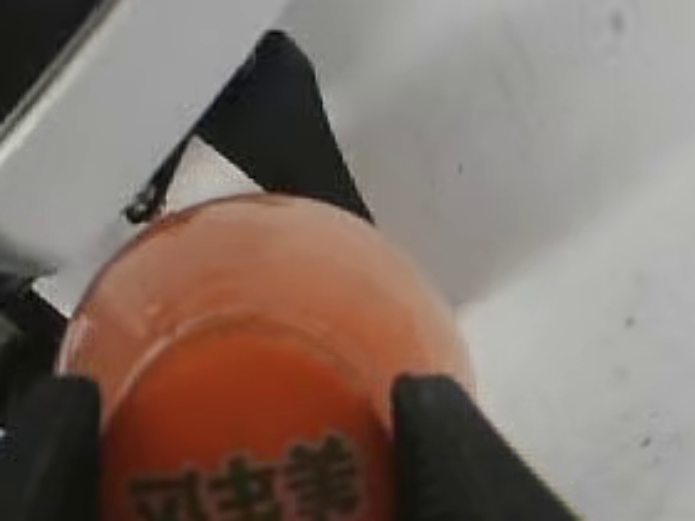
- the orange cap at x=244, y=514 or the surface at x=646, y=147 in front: The orange cap at x=244, y=514.
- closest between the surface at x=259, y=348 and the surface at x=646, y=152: The surface at x=259, y=348.
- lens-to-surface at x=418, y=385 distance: 12 centimeters.
